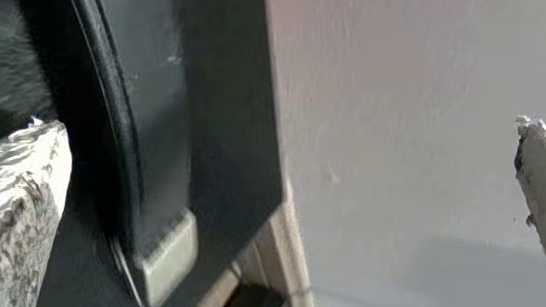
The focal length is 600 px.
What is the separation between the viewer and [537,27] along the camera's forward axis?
0.29 m

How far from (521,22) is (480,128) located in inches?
3.07

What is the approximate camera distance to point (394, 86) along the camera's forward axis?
364mm

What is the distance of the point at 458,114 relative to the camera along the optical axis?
35.6 centimetres

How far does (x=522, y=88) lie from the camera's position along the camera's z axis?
0.32 m

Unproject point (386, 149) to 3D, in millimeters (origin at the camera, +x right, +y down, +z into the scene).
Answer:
(78, -3, 409)

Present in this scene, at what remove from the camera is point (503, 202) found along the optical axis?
1.285 ft

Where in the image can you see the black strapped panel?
[208,32]

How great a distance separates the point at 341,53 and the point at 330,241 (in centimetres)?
21.6

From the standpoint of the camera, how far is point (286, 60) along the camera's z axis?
393mm

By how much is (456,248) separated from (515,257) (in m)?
0.04

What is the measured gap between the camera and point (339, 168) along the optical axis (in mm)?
450

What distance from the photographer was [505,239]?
1.371ft

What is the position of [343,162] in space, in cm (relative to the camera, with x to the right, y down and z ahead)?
(5.3, 0.6, 44.1)

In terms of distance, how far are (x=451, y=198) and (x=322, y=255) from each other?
0.18 metres
